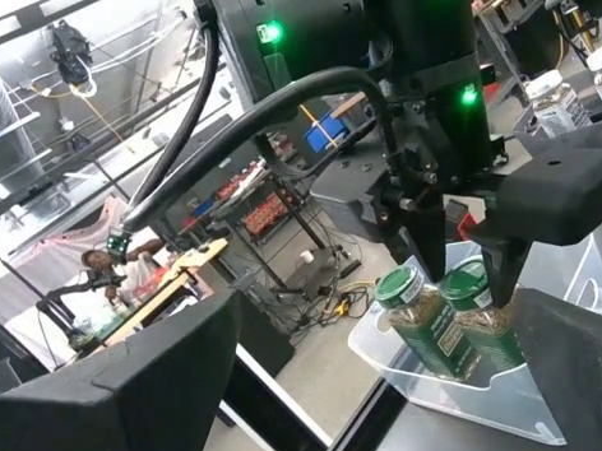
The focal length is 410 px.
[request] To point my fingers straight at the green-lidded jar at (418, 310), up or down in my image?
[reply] down
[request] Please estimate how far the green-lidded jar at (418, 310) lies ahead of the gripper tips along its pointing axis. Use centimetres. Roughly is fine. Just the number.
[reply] 20
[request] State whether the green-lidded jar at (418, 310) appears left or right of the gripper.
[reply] right
